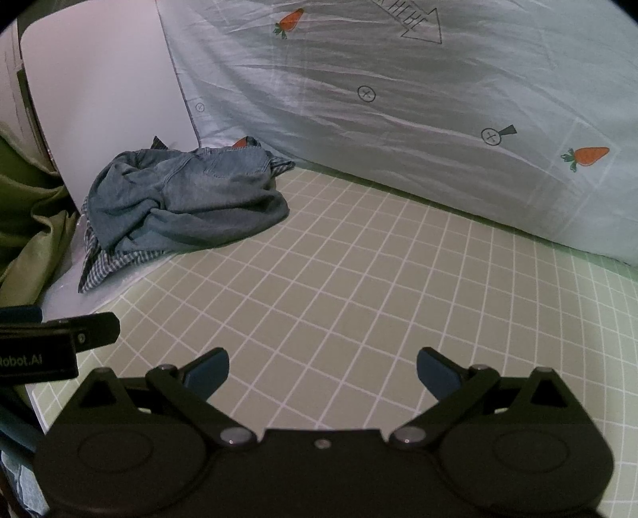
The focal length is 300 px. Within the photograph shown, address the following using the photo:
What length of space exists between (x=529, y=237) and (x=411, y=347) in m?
0.288

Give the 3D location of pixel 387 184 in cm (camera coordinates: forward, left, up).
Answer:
(48.2, -10.6, 15.5)

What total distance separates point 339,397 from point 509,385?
201 millimetres

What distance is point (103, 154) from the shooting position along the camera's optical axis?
0.497m

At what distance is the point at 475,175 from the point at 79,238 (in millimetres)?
747

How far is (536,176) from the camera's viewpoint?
307mm

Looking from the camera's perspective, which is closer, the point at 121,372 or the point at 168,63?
the point at 121,372

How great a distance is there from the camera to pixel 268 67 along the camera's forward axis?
427 mm

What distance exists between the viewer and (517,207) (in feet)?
1.181

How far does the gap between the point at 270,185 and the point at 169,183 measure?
195 mm

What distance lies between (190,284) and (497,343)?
382mm

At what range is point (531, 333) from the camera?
0.273 m

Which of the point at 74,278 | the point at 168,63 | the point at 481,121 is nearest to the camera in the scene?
the point at 481,121

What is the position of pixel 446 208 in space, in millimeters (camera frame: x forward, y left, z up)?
(451, -198, 111)

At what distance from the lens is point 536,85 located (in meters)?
0.223

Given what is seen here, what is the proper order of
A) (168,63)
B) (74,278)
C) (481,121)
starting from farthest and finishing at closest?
(168,63)
(74,278)
(481,121)

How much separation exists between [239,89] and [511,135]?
20.14 inches

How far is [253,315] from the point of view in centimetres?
32.8

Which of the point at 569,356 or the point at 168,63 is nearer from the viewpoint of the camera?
the point at 569,356

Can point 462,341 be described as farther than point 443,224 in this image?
No

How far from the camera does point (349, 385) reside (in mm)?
263

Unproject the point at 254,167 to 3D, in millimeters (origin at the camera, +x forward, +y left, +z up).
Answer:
(549, 140, 214)

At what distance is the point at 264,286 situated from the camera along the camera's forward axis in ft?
1.180
